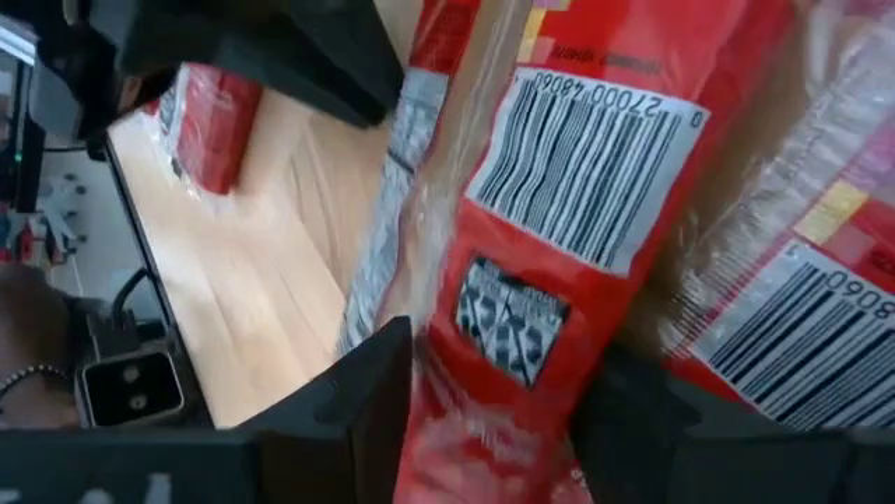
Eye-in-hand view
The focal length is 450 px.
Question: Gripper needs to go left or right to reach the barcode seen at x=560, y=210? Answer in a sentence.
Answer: Measured against the claw, the barcode seen at x=560, y=210 lies right.

